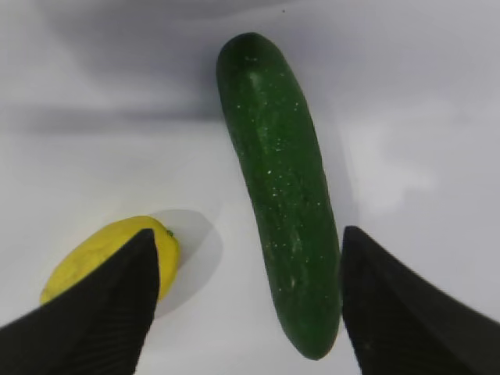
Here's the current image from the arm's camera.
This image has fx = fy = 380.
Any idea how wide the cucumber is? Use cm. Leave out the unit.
3.8

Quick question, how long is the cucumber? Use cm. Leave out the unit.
16.7

